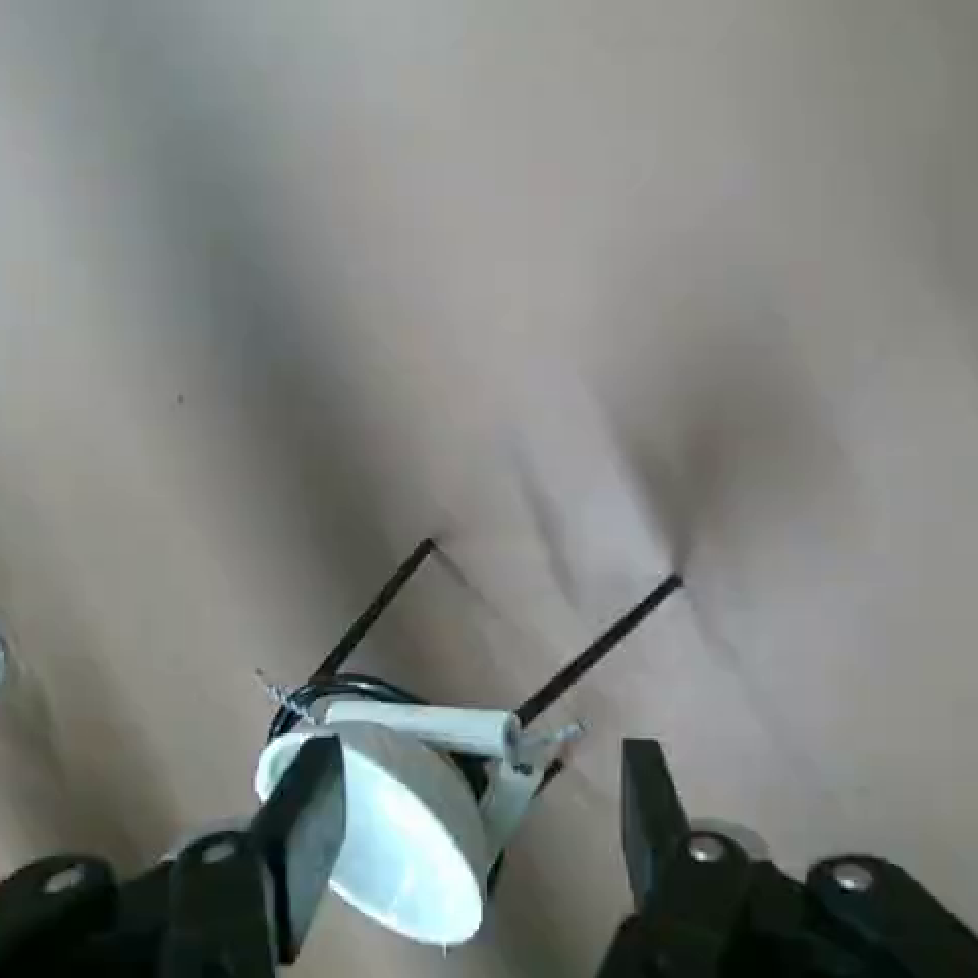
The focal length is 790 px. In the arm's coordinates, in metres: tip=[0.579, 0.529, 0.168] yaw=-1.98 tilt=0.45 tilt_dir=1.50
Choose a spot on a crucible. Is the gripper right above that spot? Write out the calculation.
Crucible: at (390, 816)
Spot straight below the gripper: (686, 534)
Error right in the picture ≈ -0.029 m
Error up in the picture ≈ -0.023 m
Picture right, in the arm's axes = (cos(yaw), sin(yaw)) = (cos(-1.98), sin(-1.98)) = (-0.398, -0.917)
Picture up, in the arm's axes = (-sin(yaw), cos(yaw)) = (0.917, -0.398)
Move = error right × picture right + error up × picture up = -0.029 × (-0.398, -0.917) + (-0.023) × (0.917, -0.398) = (-0.010, 0.036) m
Goal = tip + move = (0.579, 0.529) + (-0.010, 0.036) = (0.569, 0.565) m
Distance to move = √((-0.010)² + 0.036²) = 0.037 m
Lined up (within 0.02 m)? 0.037 ≥ 0.02, so no
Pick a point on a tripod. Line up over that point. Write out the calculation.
Tripod: at (585, 659)
Spot straight below the gripper: (686, 534)
Error right in the picture ≈ -0.024 m
Error up in the picture ≈ -0.037 m
Picture right, in the arm's axes = (cos(yaw), sin(yaw)) = (cos(-1.98), sin(-1.98)) = (-0.398, -0.917)
Picture up, in the arm's axes = (-sin(yaw), cos(yaw)) = (0.917, -0.398)
Move = error right × picture right + error up × picture up = -0.024 × (-0.398, -0.917) + (-0.037) × (0.917, -0.398) = (-0.024, 0.037) m
Goal = tip + move = (0.579, 0.529) + (-0.024, 0.037) = (0.555, 0.566) m
Distance to move = √((-0.024)² + 0.037²) = 0.044 m
Lined up already (within 0.02 m)? 0.044 ≥ 0.02, so no
